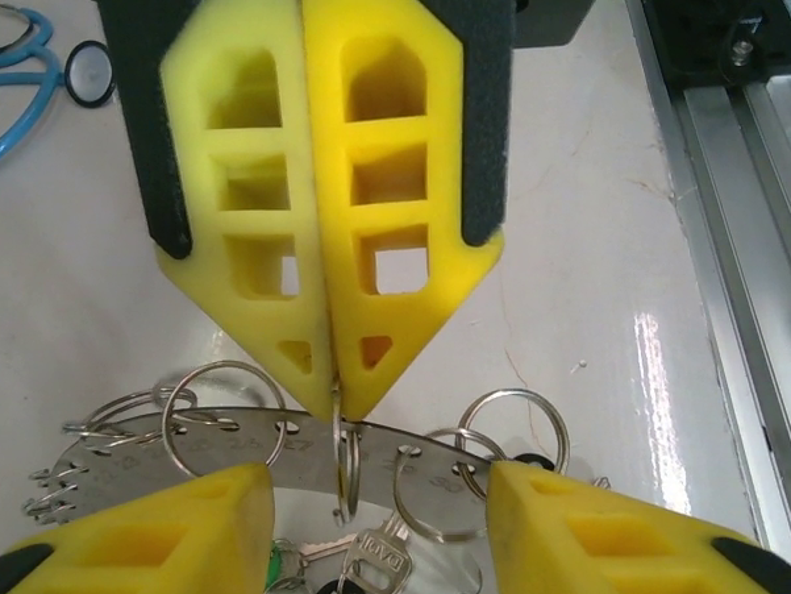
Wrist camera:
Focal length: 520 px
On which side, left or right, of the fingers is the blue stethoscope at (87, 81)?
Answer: Left.
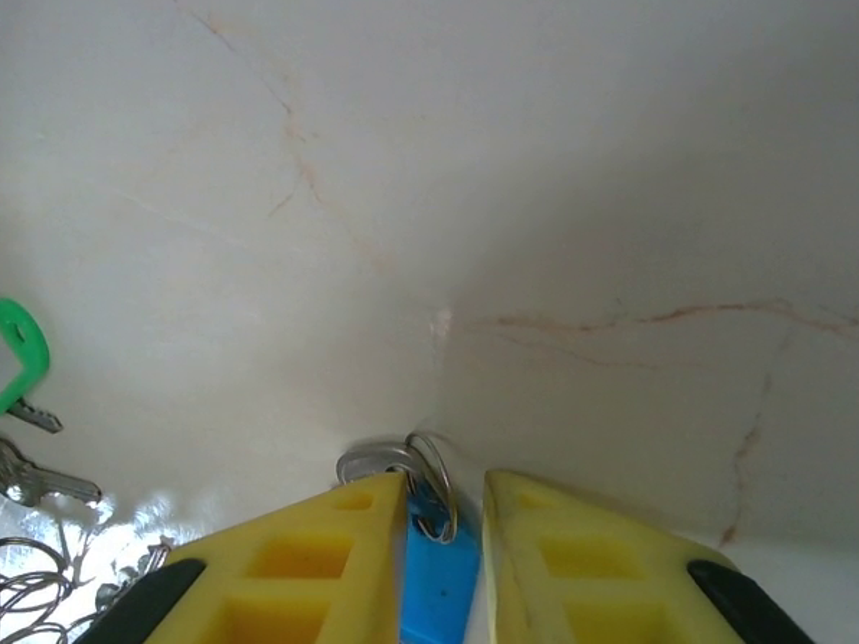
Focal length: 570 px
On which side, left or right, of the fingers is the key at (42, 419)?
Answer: Left.
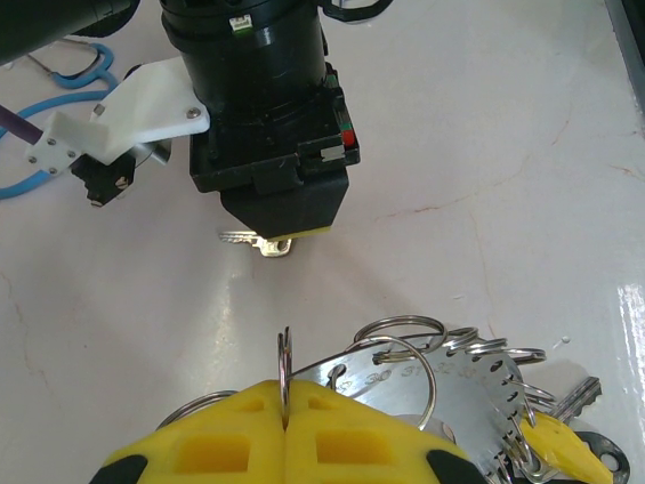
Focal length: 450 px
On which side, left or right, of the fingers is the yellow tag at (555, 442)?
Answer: Right.
